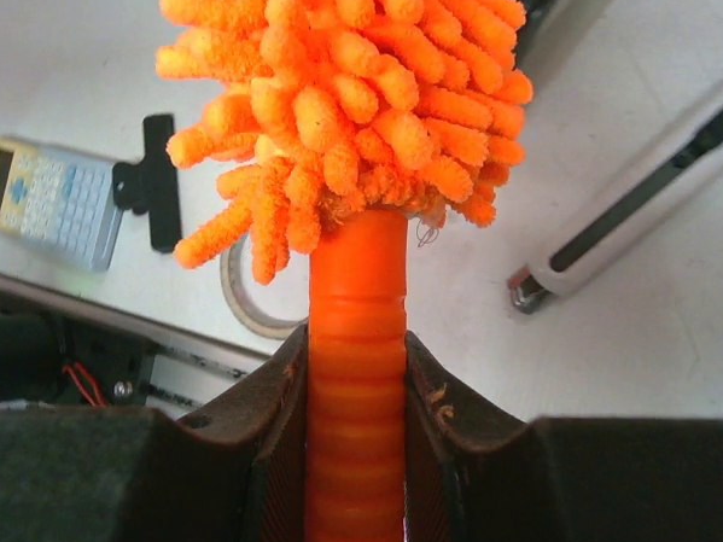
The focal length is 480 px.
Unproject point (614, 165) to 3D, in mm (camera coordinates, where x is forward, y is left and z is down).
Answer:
(232, -124, -51)

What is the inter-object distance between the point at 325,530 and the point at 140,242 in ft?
0.98

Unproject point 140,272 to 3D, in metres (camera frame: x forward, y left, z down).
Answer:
(0.348, 0.161, 0.001)

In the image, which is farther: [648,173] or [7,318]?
[7,318]

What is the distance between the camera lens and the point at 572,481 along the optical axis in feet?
0.10

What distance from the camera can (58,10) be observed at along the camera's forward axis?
41.0cm

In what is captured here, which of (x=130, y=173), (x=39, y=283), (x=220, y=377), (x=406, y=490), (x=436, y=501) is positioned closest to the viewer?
(x=436, y=501)

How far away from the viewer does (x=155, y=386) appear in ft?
1.10

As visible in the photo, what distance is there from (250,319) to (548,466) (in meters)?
0.28

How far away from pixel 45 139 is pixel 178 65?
37.9 cm

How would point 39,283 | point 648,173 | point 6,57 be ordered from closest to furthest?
point 648,173 → point 39,283 → point 6,57

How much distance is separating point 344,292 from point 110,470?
81mm

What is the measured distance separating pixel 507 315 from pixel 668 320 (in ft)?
0.24

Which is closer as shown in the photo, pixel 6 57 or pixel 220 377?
pixel 220 377

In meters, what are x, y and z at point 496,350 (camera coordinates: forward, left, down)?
(0.246, -0.070, 0.041)

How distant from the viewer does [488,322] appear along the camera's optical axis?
249 millimetres

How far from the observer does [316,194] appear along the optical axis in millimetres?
101

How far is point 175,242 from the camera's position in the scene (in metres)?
0.33

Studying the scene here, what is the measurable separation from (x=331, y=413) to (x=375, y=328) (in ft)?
0.07

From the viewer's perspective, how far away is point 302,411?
99mm

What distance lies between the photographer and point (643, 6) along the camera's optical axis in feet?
0.77

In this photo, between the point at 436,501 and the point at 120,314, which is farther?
the point at 120,314

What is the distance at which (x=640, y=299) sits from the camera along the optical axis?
223 mm
